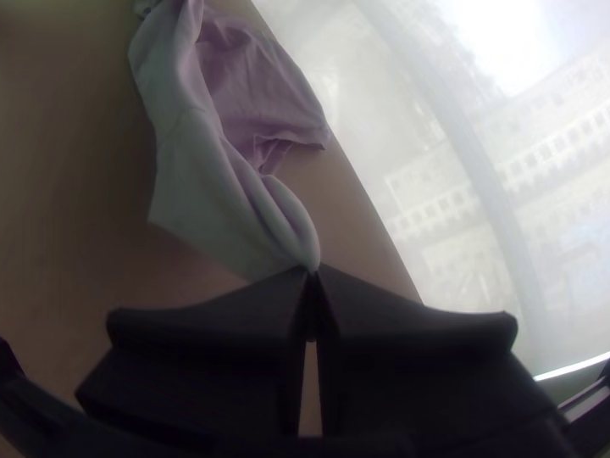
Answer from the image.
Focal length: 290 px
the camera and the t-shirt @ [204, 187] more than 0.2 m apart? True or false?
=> False.
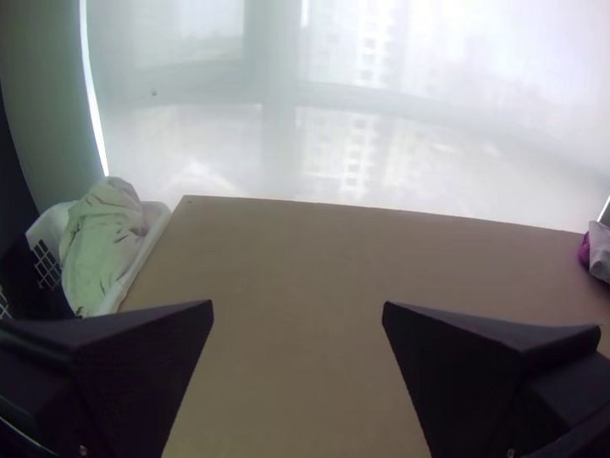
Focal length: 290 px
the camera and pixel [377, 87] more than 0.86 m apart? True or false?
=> False.
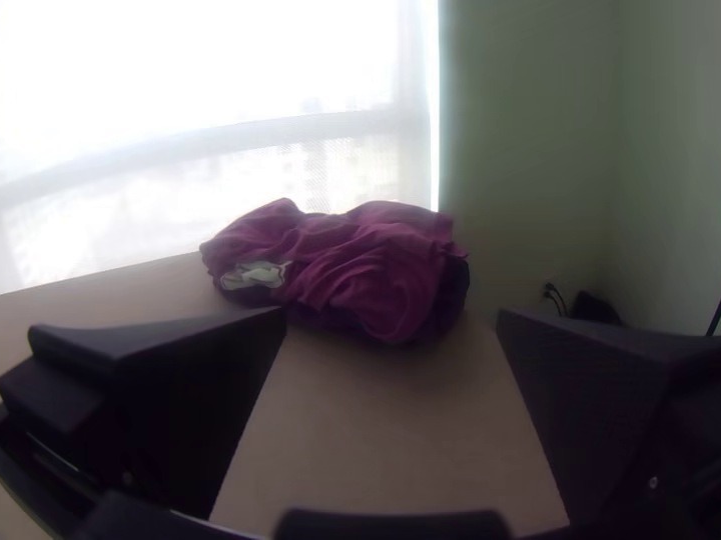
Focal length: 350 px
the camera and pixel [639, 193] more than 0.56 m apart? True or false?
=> True.
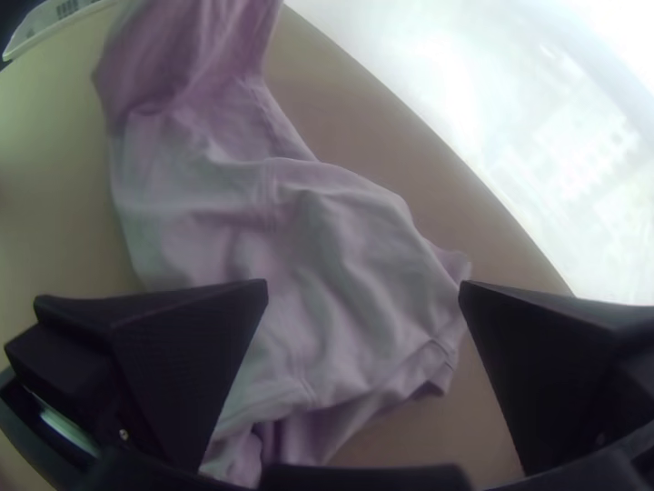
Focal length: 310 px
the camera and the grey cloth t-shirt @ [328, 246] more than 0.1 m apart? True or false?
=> True.
